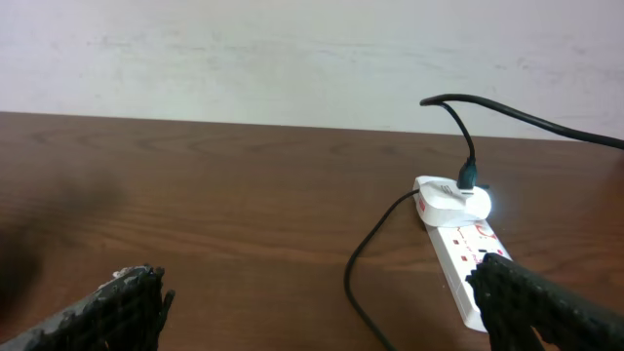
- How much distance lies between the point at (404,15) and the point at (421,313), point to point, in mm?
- It's about 441 millimeters.
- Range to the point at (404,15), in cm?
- Roughly 50.0 centimeters.
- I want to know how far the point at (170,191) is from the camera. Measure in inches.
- The point at (170,191) sits about 16.4 inches away.
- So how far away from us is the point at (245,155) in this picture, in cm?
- It's about 50.6 centimeters away.
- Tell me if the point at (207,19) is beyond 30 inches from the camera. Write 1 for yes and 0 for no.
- 0
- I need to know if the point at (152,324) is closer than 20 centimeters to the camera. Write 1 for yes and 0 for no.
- 1
